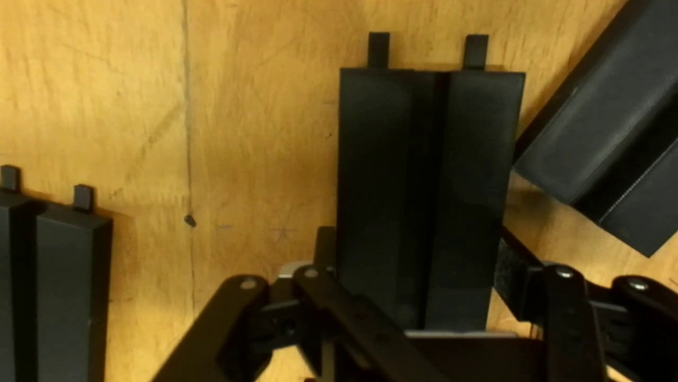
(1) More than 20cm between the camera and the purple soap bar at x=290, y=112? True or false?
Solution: I don't see the purple soap bar anywhere in the frame.
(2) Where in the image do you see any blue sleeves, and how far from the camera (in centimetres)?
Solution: I'd need a view that shows the blue sleeves, and this one doesn't.
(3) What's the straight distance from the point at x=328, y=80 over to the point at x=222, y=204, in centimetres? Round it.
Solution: 7cm
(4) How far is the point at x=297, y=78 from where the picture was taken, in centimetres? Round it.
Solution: 15cm
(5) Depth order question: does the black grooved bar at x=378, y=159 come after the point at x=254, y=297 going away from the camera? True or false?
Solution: true
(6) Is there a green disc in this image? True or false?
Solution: false
